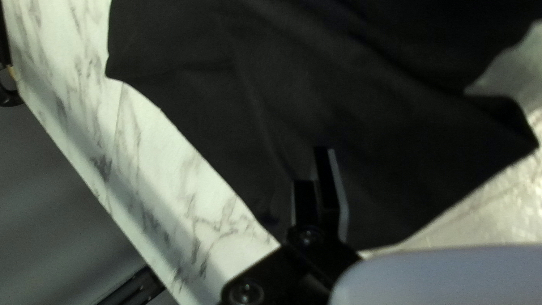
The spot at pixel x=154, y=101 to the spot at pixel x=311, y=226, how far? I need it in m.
Approximately 0.320 m
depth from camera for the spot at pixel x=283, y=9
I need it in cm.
Approximately 21.9 cm
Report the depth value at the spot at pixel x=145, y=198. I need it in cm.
Approximately 55.4 cm
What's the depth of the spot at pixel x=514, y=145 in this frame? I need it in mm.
Approximately 178 mm
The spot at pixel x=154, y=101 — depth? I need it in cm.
Approximately 39.2 cm
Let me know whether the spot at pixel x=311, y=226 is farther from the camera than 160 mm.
No
